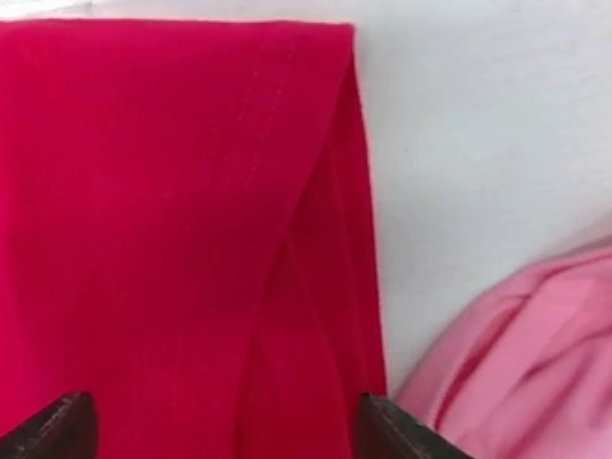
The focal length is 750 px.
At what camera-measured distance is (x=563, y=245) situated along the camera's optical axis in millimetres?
232

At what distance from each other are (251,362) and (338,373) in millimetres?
26

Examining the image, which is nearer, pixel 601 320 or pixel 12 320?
pixel 12 320

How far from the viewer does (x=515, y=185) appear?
0.225 metres

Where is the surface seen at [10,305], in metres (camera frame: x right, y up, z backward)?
(-0.079, -0.020, -0.190)

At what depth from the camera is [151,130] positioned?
7.59 inches

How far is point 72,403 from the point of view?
0.130 meters

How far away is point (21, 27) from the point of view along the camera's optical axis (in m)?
0.183

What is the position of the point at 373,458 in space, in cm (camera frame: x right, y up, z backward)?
(1.1, -3.8, -12.3)

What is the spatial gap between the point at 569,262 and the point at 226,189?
10.3 centimetres

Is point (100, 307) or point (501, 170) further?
point (501, 170)

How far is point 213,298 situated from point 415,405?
0.069 m

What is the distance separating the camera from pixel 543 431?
22.4cm

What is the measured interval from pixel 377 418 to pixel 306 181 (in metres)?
0.095

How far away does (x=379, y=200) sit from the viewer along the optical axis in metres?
0.216

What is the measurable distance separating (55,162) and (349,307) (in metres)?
0.091

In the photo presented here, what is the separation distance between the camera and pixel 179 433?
20.8 centimetres

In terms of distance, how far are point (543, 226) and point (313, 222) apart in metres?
0.071

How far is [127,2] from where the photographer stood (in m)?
0.190

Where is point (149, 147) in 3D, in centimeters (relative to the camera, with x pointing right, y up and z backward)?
(-4.1, 2.1, -19.3)

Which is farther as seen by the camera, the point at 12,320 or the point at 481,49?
the point at 481,49
